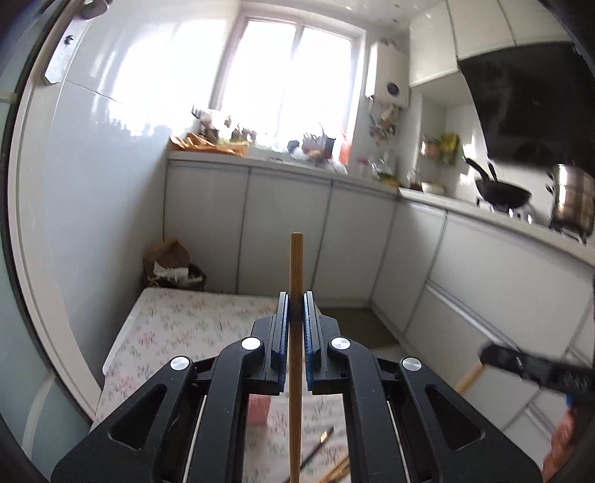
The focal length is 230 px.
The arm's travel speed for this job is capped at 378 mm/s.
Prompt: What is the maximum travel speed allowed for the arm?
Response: 378 mm/s

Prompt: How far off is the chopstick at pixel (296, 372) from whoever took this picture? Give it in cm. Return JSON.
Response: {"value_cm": 10.9}

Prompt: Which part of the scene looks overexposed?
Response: The window is overexposed, with bright daylight washing out the view outside.

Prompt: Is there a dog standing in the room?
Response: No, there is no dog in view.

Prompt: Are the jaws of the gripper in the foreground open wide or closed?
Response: They are closed around a thin wooden stick.

